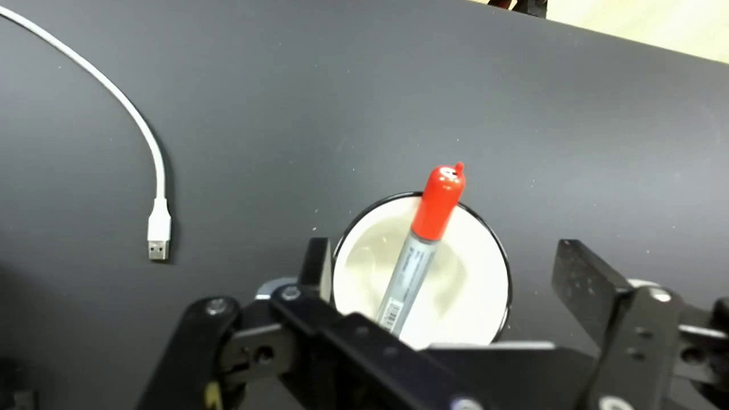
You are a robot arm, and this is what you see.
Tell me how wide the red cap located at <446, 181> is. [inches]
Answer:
0.6 inches
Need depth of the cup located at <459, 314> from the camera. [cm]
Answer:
20.1 centimeters
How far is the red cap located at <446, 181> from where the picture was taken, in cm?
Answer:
17.8 centimeters
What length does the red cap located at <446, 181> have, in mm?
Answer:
34 millimeters
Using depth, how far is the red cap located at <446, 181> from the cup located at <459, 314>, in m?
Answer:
0.068 meters
